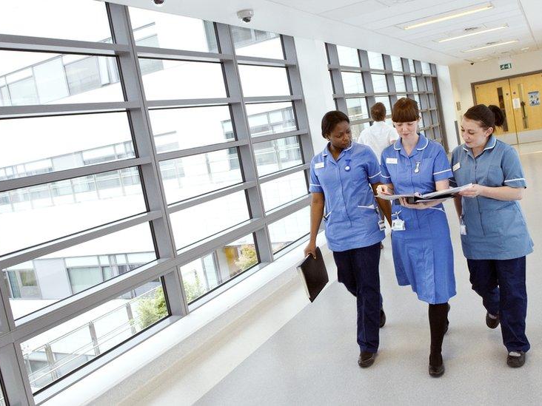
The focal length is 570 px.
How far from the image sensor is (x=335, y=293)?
519 cm

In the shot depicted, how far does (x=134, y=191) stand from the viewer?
4572mm

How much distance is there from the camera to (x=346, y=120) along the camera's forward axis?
349 cm

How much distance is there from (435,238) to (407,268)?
0.25 m

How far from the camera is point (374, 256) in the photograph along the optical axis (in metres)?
3.49

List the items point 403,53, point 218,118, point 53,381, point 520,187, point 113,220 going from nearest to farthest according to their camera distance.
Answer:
point 520,187 < point 53,381 < point 113,220 < point 218,118 < point 403,53

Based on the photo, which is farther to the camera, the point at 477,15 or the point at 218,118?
the point at 477,15

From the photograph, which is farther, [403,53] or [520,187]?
[403,53]

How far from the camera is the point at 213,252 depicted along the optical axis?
5.30 metres

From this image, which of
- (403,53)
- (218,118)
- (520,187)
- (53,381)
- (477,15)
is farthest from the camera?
(403,53)

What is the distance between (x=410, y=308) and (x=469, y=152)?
168 centimetres

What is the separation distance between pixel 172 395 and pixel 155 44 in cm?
302

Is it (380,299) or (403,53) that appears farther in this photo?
(403,53)

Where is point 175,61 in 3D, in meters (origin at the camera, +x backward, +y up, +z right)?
(-5.31, 1.31, -0.88)

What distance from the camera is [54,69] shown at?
4070 mm

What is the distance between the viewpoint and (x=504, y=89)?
18.6 m

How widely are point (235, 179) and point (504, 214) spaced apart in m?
3.34

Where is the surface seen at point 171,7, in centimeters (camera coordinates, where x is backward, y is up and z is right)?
(-486, 165, -84)

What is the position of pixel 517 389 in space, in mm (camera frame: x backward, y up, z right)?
(-2819, -947, 1253)

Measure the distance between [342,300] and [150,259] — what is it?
5.48 ft

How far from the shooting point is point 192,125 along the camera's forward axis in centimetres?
544

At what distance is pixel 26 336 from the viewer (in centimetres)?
338

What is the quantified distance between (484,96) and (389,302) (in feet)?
53.1
